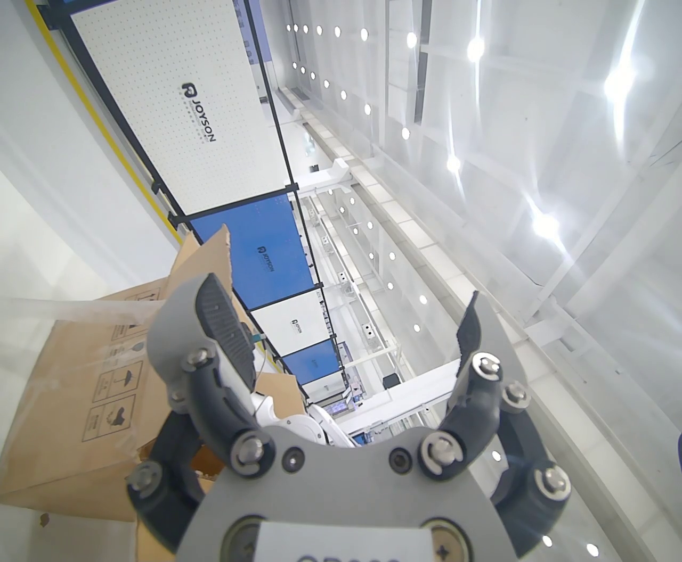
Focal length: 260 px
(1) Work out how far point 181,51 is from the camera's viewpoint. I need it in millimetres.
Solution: 1573
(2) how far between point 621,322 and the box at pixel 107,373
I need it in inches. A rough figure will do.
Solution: 195
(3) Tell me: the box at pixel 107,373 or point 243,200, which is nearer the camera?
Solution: box at pixel 107,373
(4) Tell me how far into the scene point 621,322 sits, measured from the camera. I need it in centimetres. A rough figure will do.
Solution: 319
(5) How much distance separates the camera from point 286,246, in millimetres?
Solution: 2994
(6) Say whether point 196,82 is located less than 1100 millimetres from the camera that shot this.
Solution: nope
